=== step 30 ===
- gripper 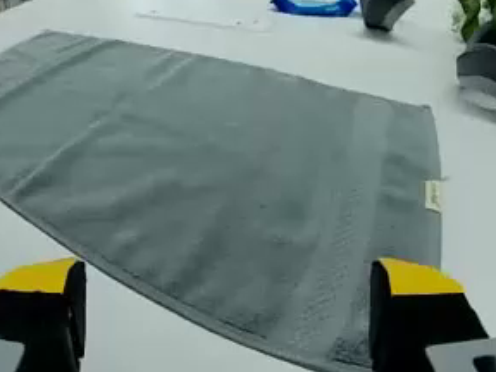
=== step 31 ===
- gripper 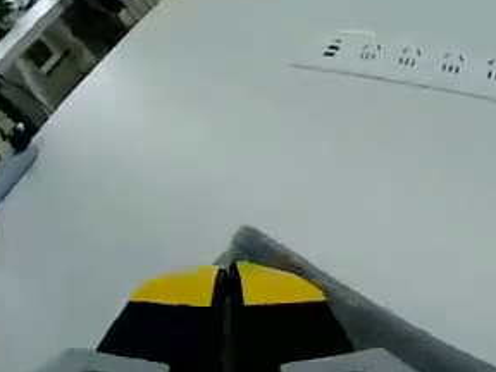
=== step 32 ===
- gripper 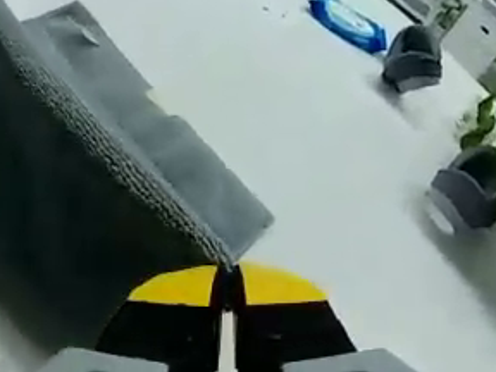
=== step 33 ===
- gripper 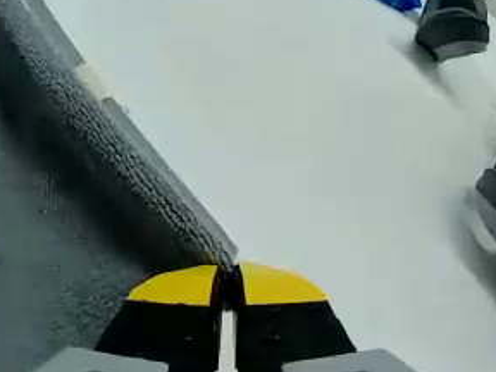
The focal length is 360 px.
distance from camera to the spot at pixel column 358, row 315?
24.8 cm or so.

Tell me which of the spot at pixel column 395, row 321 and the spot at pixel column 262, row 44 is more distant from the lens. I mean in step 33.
The more distant is the spot at pixel column 262, row 44.

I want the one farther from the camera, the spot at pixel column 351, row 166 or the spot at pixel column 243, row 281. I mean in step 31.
The spot at pixel column 351, row 166 is the more distant one.

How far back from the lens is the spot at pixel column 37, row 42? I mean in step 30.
Looks like 56.3 cm.

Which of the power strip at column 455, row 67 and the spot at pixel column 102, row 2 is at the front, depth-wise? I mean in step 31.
The power strip at column 455, row 67.

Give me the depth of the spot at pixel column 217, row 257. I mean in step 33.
About 13.0 cm from the camera.

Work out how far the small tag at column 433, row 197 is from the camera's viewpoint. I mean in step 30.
Its depth is about 30.7 cm.

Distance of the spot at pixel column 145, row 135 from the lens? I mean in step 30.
The spot at pixel column 145, row 135 sits about 36.4 cm away.

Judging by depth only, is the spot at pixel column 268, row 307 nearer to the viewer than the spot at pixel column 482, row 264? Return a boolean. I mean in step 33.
true

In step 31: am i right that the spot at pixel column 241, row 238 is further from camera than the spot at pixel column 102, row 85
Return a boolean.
false

